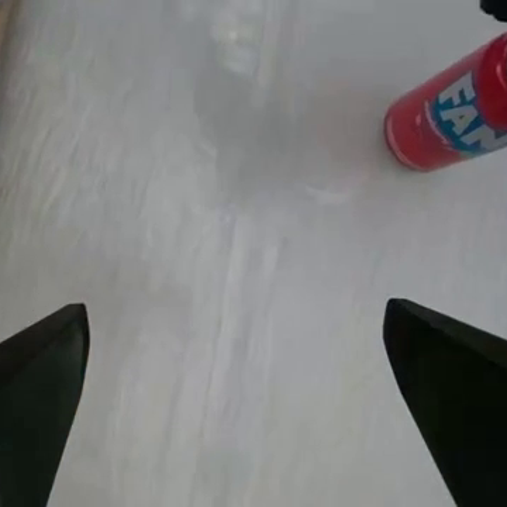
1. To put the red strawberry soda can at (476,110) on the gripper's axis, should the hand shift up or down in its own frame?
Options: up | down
up
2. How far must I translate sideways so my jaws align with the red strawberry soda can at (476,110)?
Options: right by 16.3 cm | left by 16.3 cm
right by 16.3 cm
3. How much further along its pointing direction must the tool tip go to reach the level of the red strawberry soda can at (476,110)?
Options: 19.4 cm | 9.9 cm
19.4 cm
